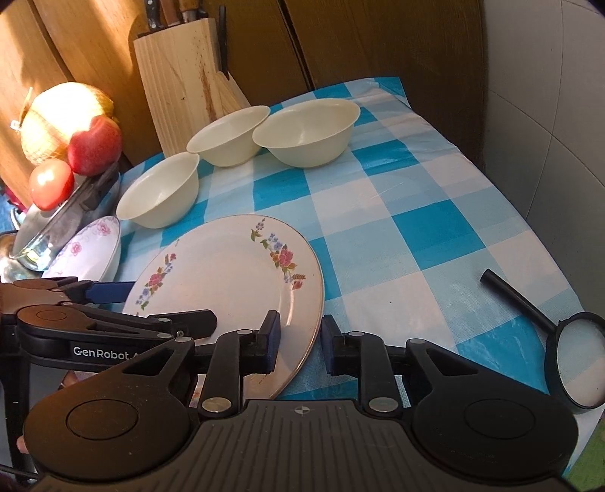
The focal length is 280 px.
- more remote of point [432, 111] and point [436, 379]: Point [432, 111]
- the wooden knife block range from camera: 0.308 metres
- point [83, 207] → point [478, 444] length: 0.447 metres
